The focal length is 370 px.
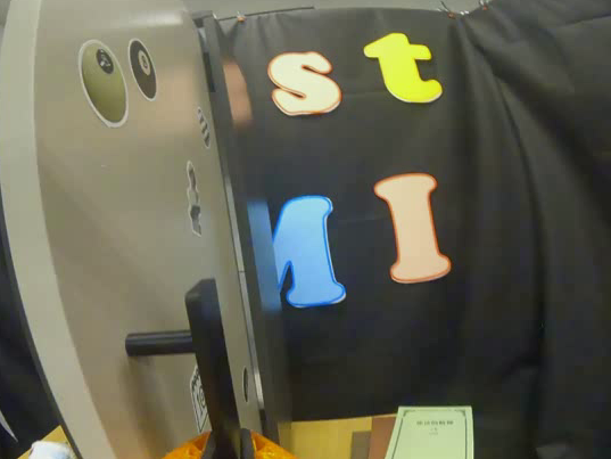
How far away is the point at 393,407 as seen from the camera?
0.896 m

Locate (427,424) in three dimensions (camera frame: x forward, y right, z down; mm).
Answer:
(615, 273, 428)

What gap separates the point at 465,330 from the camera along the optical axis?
2.964 feet

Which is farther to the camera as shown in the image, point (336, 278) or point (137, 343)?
point (336, 278)

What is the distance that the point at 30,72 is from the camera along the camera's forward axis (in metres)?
0.072

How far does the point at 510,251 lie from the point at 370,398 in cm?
59.5

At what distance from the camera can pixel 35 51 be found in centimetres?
7.2

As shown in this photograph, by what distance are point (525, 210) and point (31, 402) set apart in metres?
1.526

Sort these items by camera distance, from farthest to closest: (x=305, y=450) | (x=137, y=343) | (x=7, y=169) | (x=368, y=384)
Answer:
(x=368, y=384)
(x=305, y=450)
(x=137, y=343)
(x=7, y=169)

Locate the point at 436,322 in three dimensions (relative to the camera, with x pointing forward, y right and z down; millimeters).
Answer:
(915, 366, 269)

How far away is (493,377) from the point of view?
85.6 cm

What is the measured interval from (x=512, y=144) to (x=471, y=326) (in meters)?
0.581

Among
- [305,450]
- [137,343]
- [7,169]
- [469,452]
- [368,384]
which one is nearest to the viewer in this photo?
[7,169]

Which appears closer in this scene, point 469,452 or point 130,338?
point 130,338

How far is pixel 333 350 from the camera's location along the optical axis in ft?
2.963

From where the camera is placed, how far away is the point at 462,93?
3.178 feet

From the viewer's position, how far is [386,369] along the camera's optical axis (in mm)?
905

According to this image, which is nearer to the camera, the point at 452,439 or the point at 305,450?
the point at 452,439

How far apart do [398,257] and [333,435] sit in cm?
53.6

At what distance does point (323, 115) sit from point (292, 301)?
57.4 centimetres

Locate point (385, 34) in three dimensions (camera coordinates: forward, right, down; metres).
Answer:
(1.007, 0.291, -0.718)

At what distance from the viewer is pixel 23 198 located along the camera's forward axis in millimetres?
74

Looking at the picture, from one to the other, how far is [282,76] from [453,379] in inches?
42.11
